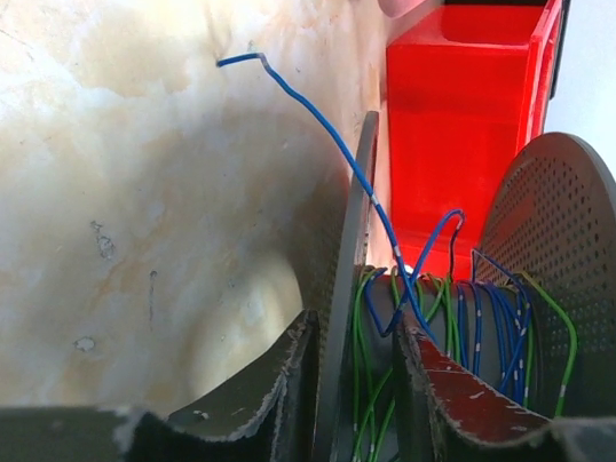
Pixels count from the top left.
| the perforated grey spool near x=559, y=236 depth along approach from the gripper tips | 3.6 centimeters |
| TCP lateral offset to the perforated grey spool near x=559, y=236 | right by 7.1 centimeters |
